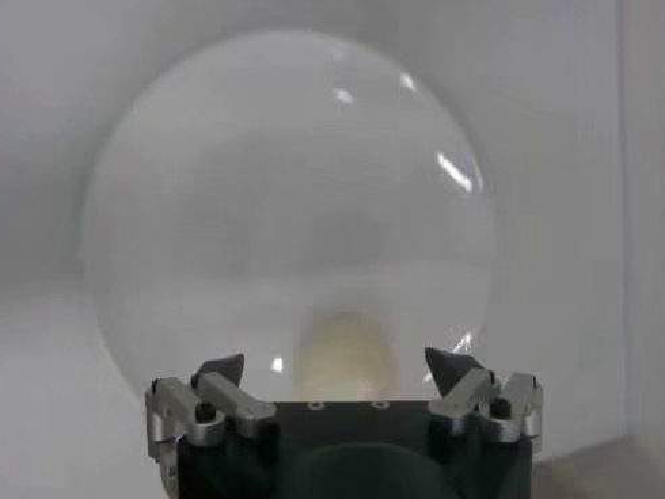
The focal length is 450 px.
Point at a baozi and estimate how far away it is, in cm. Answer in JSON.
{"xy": [344, 355], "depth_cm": 33.4}
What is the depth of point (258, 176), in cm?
32.8
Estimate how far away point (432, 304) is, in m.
0.376
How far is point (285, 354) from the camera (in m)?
0.338
